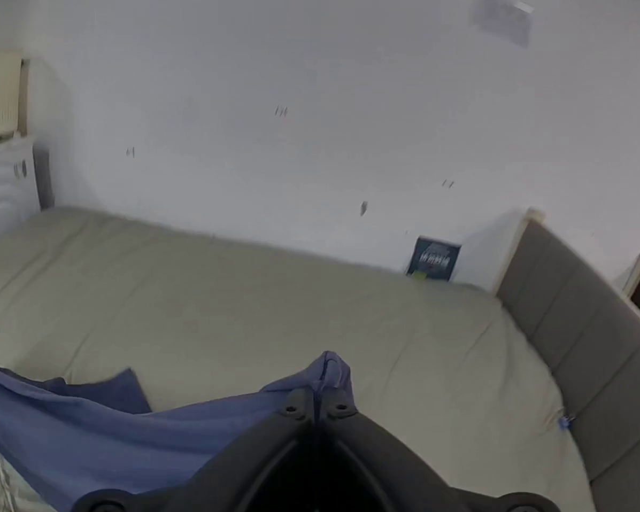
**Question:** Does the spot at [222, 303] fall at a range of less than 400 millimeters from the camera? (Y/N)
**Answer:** N

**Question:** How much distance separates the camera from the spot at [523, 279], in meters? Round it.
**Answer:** 0.86

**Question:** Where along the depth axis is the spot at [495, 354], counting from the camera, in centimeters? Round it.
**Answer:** 69

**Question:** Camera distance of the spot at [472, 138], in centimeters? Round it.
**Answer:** 91

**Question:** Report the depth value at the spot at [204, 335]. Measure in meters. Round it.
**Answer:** 0.64

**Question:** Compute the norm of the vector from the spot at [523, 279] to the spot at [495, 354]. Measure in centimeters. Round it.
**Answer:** 33

